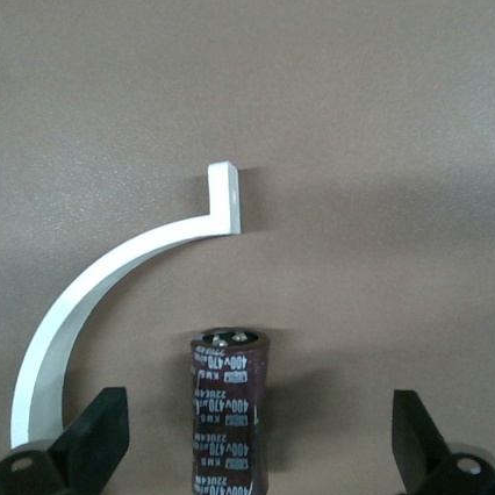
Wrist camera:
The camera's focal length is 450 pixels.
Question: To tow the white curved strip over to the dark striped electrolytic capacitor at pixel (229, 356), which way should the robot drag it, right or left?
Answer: Right

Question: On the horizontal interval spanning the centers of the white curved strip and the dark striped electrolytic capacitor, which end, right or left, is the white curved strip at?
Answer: Left

